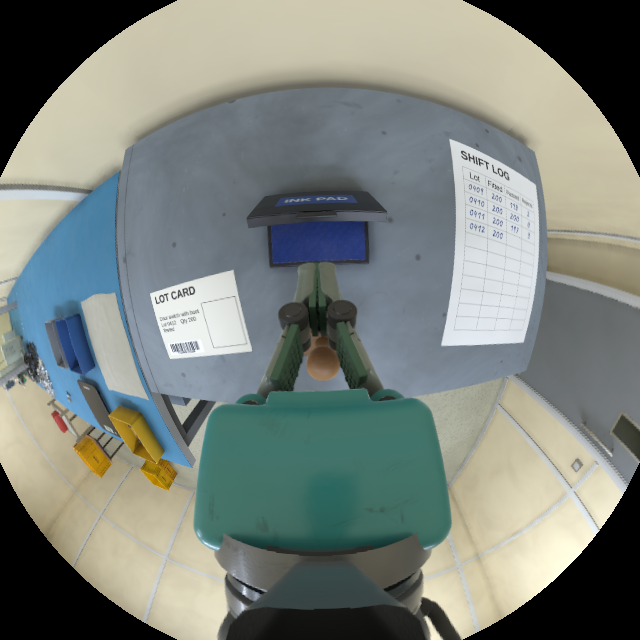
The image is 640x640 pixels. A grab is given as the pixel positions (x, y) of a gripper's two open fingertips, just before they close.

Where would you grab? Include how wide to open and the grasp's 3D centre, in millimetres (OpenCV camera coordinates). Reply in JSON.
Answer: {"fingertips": [[315, 189], [317, 238]], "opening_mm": 44, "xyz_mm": [-3, -91, 165]}

